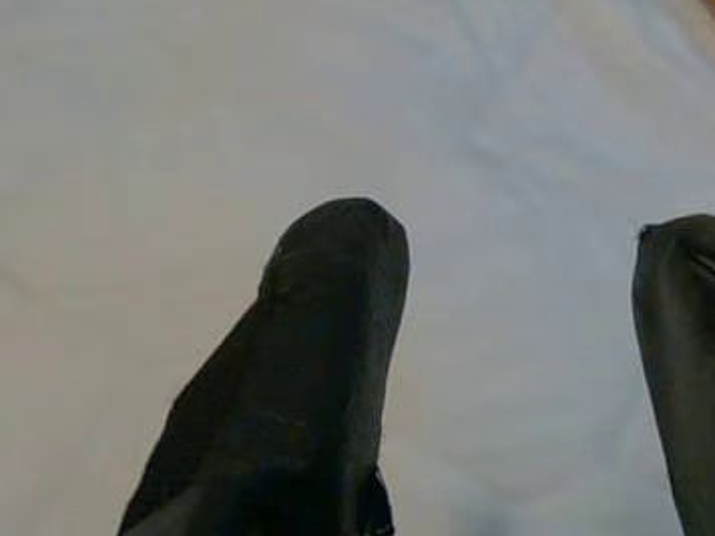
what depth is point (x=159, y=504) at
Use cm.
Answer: 6.6 cm
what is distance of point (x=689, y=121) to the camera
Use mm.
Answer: 304 mm
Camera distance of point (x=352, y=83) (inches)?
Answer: 13.4 in
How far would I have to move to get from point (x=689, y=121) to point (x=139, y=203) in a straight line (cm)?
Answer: 21.3 cm
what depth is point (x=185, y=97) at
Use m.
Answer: 0.348 m
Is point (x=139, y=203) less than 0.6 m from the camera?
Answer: yes
